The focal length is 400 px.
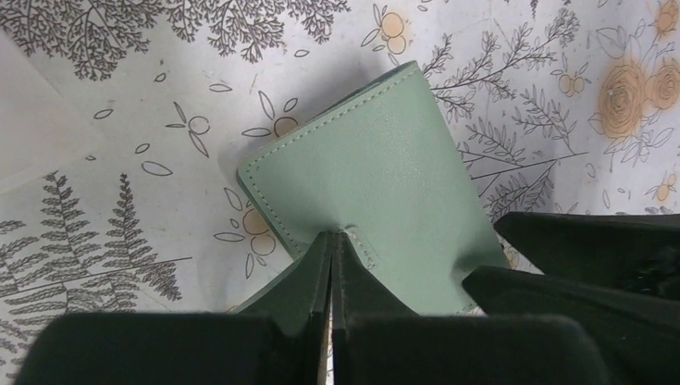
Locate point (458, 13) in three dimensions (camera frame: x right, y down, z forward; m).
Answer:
(0.051, -0.078, 0.172)

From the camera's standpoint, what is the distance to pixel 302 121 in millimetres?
153

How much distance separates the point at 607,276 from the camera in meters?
0.180

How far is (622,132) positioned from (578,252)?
9.5 centimetres

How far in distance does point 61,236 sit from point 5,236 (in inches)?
0.58

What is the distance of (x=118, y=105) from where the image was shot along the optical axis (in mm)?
128

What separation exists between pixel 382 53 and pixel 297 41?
0.036 m

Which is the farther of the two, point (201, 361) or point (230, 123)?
point (230, 123)

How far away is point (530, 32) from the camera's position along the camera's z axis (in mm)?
189

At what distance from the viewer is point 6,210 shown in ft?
0.397

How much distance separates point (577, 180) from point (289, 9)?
0.180 m

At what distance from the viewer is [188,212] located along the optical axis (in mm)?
142

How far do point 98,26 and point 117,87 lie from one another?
0.019 m

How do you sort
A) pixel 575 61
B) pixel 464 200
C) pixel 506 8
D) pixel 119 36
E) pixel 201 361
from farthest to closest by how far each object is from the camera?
pixel 575 61 → pixel 506 8 → pixel 464 200 → pixel 119 36 → pixel 201 361

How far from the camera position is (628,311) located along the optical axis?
121 millimetres

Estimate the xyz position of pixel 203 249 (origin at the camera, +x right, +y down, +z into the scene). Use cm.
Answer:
(-5.1, 2.1, 14.7)

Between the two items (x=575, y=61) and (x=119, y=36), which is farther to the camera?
(x=575, y=61)

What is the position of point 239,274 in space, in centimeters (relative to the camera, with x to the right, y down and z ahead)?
(-3.9, 3.2, 15.4)

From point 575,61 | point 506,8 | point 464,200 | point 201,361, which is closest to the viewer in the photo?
point 201,361

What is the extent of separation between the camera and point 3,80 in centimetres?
11.5

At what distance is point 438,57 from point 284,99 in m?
0.071

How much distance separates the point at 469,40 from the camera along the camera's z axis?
176 millimetres
